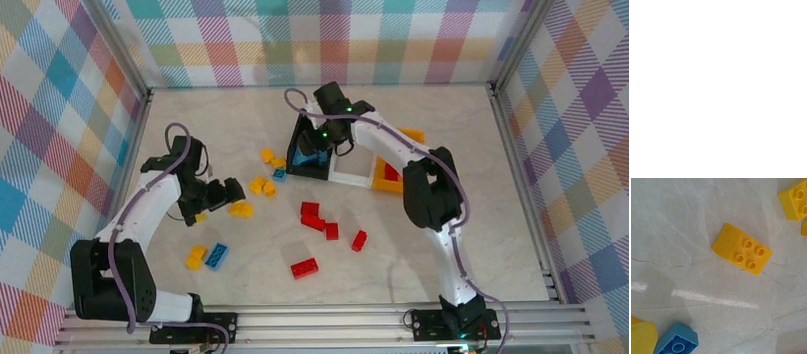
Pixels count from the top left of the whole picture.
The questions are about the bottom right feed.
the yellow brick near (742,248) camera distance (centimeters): 14.9
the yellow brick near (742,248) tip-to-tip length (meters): 0.061
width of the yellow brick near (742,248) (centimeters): 3.1
